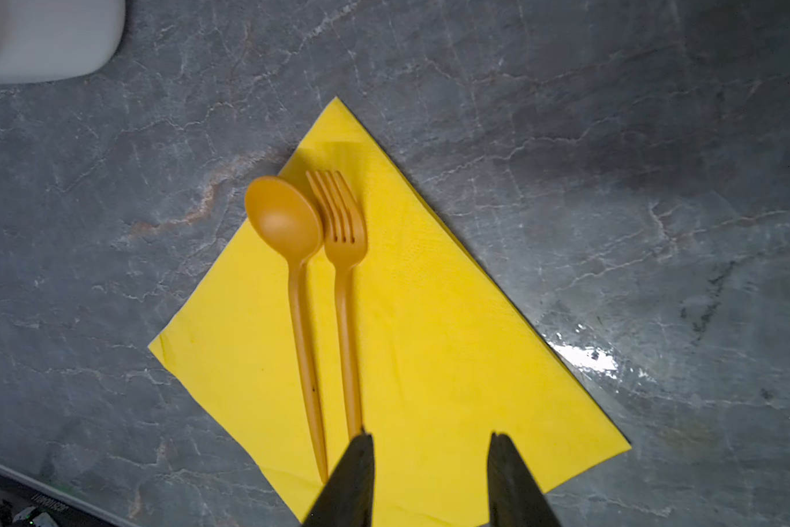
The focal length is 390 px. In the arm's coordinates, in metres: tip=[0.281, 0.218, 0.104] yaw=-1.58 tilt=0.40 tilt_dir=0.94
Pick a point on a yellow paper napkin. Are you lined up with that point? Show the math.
Yellow paper napkin: pixel (464, 376)
Spot straight below the gripper: (490, 305)
Gap right in the picture ≈ -0.012 m
Gap up in the picture ≈ -0.036 m
Picture right, in the arm's axes = (cos(yaw), sin(yaw)) = (cos(-1.58), sin(-1.58)) = (-0.009, -1.000)
Picture up, in the arm's axes = (-sin(yaw), cos(yaw)) = (1.000, -0.009)
Move = gap right × picture right + gap up × picture up = -0.012 × (-0.009, -1.000) + (-0.036) × (1.000, -0.009) = (-0.036, 0.012) m
Goal = tip + move = (0.281, 0.218) + (-0.036, 0.012) = (0.245, 0.230) m
Length of the move = √((-0.036)² + 0.012²) = 0.038 m
Lined up (within 0.02 m)? 0.038 ≥ 0.02, so no
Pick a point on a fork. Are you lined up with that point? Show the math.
Fork: pixel (344, 237)
Spot straight below the gripper: (490, 305)
Gap right in the picture ≈ -0.072 m
Gap up in the picture ≈ 0.025 m
Picture right, in the arm's axes = (cos(yaw), sin(yaw)) = (cos(-1.58), sin(-1.58)) = (-0.009, -1.000)
Picture up, in the arm's axes = (-sin(yaw), cos(yaw)) = (1.000, -0.009)
Move = gap right × picture right + gap up × picture up = -0.072 × (-0.009, -1.000) + 0.025 × (1.000, -0.009) = (0.026, 0.072) m
Goal = tip + move = (0.281, 0.218) + (0.026, 0.072) = (0.307, 0.290) m
Length of the move = √(0.026² + 0.072²) = 0.077 m
Lined up (within 0.02 m)? 0.077 ≥ 0.02, so no
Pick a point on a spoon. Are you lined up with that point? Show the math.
Spoon: pixel (282, 215)
Spot straight below the gripper: (490, 305)
Gap right in the picture ≈ -0.097 m
Gap up in the picture ≈ 0.036 m
Picture right, in the arm's axes = (cos(yaw), sin(yaw)) = (cos(-1.58), sin(-1.58)) = (-0.009, -1.000)
Picture up, in the arm's axes = (-sin(yaw), cos(yaw)) = (1.000, -0.009)
Move = gap right × picture right + gap up × picture up = -0.097 × (-0.009, -1.000) + 0.036 × (1.000, -0.009) = (0.037, 0.097) m
Goal = tip + move = (0.281, 0.218) + (0.037, 0.097) = (0.318, 0.315) m
Length of the move = √(0.037² + 0.097²) = 0.104 m
Lined up (within 0.02 m)? 0.104 ≥ 0.02, so no
